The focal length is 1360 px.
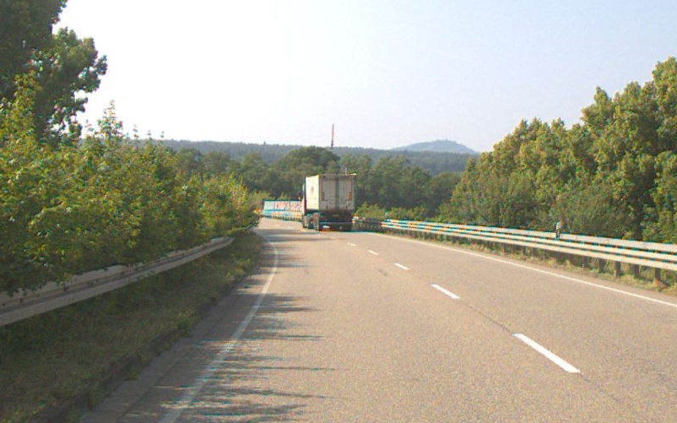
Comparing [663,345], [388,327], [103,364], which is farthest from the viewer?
[388,327]

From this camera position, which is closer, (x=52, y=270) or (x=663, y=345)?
(x=52, y=270)

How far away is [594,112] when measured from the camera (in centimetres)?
7711

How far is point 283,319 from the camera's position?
1971cm

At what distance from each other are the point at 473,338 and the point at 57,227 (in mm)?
6118

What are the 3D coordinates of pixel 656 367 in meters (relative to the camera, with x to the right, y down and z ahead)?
(3.16, 1.47, 13.46)

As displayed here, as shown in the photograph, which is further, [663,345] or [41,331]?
[663,345]

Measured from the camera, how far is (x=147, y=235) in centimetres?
1905

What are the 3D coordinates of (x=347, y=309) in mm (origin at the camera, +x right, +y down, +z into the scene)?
(136, 1474, 21479)

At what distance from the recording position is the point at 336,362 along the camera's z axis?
1417cm

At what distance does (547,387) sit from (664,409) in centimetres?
163

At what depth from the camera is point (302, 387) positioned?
12018mm

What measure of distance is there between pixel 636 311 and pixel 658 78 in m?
43.6

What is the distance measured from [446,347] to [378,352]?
0.91 metres

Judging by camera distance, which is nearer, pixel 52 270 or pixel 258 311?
pixel 52 270

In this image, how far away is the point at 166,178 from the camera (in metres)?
22.7

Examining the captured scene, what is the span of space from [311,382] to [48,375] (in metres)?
2.53

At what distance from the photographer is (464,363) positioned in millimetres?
13927

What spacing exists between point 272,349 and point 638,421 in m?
6.13

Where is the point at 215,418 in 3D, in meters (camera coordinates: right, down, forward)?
(-0.93, 1.49, 10.33)

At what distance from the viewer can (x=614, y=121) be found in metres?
63.8

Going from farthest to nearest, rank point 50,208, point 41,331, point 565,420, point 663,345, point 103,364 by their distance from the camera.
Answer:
1. point 663,345
2. point 41,331
3. point 103,364
4. point 50,208
5. point 565,420

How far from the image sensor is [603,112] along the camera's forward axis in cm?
7663
